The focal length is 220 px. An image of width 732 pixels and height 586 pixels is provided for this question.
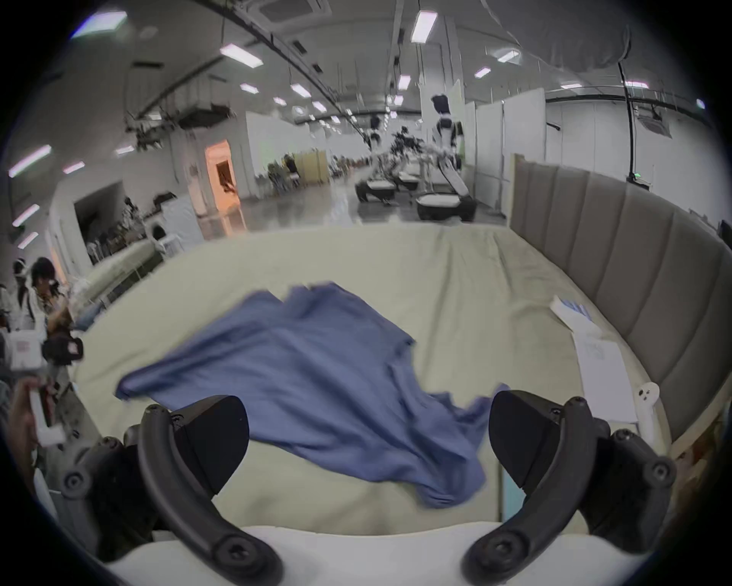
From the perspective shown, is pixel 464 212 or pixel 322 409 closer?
pixel 322 409

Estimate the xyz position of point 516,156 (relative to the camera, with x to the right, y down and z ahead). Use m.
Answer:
(0.705, -0.640, 0.723)

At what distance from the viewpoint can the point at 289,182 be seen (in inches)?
251.01

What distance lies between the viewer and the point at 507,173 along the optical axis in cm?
232.9

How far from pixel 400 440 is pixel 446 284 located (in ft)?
1.326

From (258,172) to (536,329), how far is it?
26.268 ft

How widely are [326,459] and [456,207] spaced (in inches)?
98.56

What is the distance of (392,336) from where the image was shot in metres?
0.389

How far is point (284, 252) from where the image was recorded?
803 mm

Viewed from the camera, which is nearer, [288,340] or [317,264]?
[288,340]

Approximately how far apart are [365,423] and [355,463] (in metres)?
0.058

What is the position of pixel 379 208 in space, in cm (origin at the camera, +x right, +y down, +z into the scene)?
(22.5, -139.6, 338.5)

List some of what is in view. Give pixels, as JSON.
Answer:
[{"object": "padded headboard", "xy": [618, 253]}]

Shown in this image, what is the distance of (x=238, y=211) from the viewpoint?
5.134 m

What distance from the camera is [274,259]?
2.468 ft

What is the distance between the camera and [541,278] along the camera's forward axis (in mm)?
514

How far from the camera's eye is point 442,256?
0.678 metres

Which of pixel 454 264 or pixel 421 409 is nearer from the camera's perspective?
pixel 421 409
